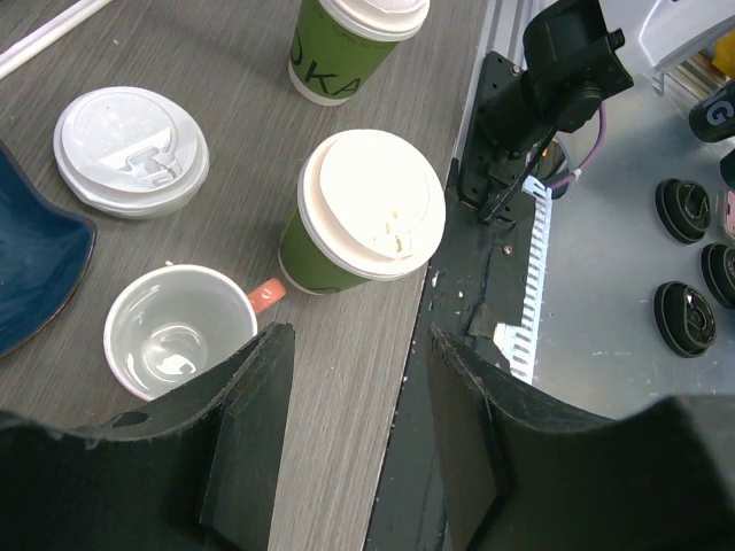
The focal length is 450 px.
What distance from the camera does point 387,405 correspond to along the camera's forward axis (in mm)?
342

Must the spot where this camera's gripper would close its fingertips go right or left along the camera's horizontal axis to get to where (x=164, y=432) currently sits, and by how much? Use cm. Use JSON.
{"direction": "left", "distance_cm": 2.5}

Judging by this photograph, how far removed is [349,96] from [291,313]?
199mm

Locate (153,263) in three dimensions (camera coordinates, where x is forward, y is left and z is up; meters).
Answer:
(0.298, 0.143, 0.010)

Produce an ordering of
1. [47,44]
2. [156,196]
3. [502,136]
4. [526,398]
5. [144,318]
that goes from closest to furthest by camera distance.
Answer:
[526,398]
[144,318]
[156,196]
[47,44]
[502,136]

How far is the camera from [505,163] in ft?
1.494

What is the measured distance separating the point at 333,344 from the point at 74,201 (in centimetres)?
19.7

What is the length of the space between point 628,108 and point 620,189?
0.472 feet

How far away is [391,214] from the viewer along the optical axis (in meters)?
0.248

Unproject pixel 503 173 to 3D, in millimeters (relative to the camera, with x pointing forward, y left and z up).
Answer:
(448, -134, 104)

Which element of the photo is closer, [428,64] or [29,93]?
[29,93]

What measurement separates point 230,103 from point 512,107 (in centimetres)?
25.3

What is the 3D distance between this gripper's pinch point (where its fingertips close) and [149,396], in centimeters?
11.6

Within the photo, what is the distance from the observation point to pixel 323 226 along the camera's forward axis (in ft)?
0.767

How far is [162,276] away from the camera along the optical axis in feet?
0.713

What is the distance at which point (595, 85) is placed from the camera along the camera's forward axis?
1.152 feet

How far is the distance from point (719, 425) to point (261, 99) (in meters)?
0.386

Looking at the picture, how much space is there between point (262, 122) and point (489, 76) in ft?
0.875

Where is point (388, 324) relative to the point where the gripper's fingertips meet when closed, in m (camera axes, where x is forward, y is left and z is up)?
(0.212, -0.019, -0.019)

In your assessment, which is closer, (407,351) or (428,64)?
(407,351)

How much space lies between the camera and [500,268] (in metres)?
0.426

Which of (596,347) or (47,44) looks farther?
(596,347)

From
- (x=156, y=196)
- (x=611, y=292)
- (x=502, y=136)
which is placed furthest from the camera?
(x=611, y=292)

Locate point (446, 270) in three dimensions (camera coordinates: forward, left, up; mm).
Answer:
(400, -69, 7)

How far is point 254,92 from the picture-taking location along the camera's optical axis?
366mm

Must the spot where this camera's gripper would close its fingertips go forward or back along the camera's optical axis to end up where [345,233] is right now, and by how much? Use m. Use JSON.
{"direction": "forward", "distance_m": 0.080}

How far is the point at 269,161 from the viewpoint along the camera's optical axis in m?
0.355
